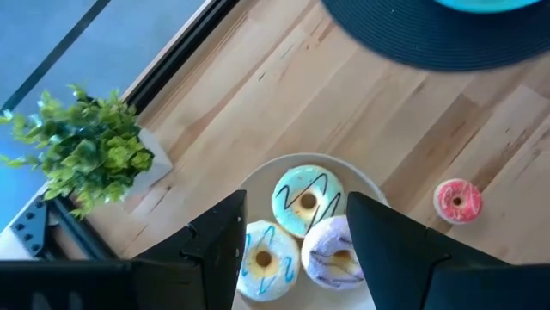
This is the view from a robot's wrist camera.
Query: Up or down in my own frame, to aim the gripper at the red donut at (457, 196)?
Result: Down.
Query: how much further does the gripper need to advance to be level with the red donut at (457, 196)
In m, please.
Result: 0.181 metres.
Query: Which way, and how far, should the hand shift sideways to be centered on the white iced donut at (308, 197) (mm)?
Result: 25 millimetres to the right.
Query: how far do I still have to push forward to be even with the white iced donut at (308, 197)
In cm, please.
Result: 18.9 centimetres.
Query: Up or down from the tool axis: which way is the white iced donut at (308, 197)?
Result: Down.
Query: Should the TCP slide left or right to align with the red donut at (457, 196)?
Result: Right.
